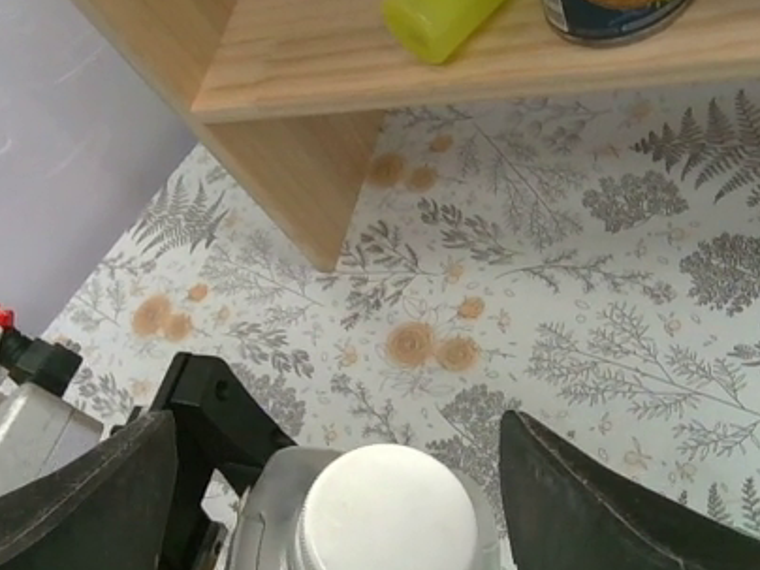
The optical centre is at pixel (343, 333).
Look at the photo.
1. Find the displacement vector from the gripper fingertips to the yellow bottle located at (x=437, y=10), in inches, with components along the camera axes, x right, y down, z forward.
[1.9, -7.1, 8.7]
